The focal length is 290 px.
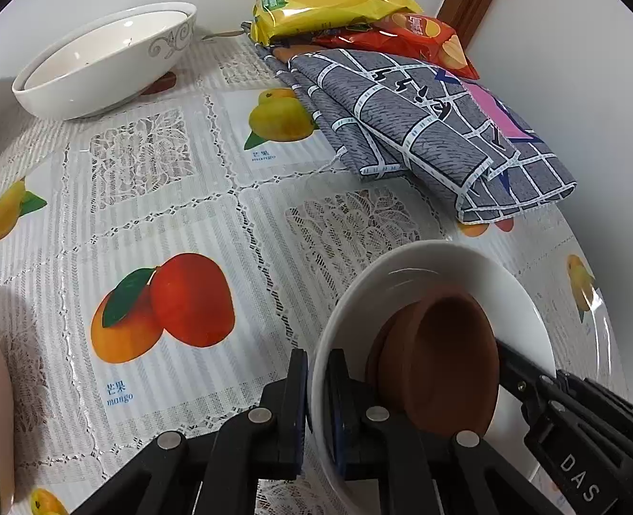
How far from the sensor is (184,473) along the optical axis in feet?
0.175

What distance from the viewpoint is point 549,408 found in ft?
0.236

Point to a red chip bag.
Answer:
[410, 33]

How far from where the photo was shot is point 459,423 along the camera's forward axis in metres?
0.105

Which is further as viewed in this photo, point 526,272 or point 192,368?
point 526,272

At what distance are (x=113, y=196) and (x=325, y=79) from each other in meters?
0.167

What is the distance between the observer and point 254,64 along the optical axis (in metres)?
0.259

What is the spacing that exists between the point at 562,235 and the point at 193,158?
1.225 ft

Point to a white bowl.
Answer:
[430, 266]

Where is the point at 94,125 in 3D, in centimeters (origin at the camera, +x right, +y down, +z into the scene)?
(-19.3, -12.3, 18.3)

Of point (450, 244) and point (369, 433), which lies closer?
point (369, 433)

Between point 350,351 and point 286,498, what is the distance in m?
0.083

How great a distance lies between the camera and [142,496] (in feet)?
0.137

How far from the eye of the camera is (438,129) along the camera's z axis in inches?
5.87

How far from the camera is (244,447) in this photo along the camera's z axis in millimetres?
59

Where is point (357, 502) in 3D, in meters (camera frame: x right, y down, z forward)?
(0.013, 0.076, 0.067)

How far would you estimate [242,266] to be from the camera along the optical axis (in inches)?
6.15

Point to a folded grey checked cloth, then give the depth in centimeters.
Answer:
[424, 128], 15.0 centimeters

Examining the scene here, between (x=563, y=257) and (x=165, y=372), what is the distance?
359 mm
